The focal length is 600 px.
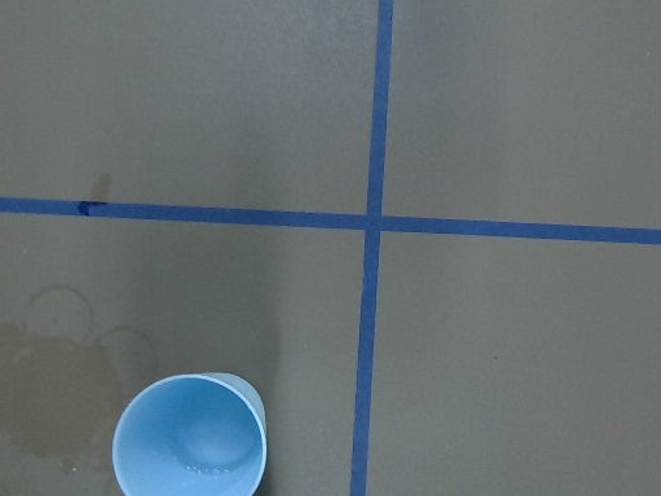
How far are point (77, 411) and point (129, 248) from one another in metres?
0.109

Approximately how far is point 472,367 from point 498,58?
0.204 m

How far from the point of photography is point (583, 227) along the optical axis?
39.2 cm

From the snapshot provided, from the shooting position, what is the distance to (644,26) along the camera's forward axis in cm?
40.1

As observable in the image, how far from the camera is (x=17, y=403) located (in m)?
0.385

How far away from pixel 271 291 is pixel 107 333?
4.27 inches

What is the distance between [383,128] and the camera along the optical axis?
15.63 inches

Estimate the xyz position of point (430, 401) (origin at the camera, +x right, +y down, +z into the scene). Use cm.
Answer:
(6.4, 9.8, 38.5)

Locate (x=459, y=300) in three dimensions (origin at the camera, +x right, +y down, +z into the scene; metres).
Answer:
(0.083, 0.034, 0.389)

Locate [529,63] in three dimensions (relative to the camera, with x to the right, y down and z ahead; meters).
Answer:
(0.132, -0.122, 0.399)

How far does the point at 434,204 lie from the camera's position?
0.393 m

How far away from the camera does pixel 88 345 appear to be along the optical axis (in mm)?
388

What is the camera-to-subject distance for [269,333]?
0.388 m

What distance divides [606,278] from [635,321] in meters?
0.033

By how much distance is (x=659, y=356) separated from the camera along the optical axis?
15.20 inches

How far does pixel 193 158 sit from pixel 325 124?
8.9 cm

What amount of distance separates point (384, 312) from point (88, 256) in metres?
0.196

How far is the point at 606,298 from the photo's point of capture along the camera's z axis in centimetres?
38.9
